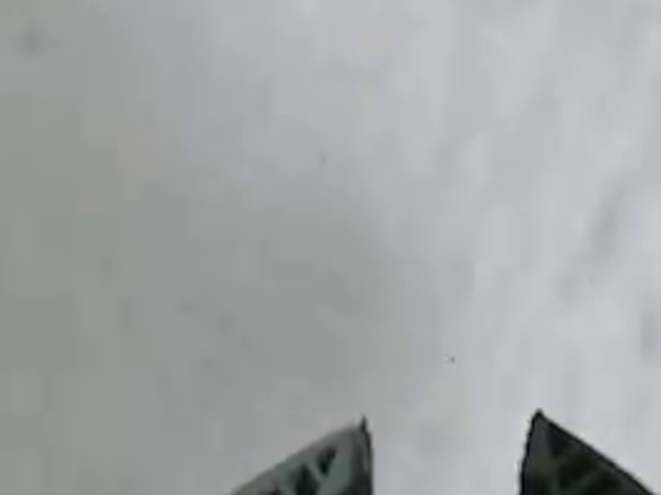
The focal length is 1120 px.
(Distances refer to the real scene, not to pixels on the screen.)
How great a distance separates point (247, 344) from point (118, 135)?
41 millimetres

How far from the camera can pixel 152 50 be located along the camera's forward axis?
0.189 metres

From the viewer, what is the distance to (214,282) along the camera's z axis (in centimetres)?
18.2

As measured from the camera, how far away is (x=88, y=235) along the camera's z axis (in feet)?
0.617

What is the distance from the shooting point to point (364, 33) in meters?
0.181

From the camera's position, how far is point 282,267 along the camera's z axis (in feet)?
0.589

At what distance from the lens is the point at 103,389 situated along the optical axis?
0.605ft

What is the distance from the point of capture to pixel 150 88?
188 millimetres

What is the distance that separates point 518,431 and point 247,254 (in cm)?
5.1

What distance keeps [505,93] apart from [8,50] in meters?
0.084

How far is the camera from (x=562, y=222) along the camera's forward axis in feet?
0.556

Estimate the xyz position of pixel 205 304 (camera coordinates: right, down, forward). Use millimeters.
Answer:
(-20, 9, 182)

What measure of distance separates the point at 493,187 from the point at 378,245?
20 mm

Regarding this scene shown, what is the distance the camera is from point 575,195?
170 mm

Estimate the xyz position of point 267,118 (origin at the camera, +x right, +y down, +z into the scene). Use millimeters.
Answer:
(-10, -21, 183)

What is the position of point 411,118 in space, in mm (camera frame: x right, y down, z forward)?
(13, -20, 177)
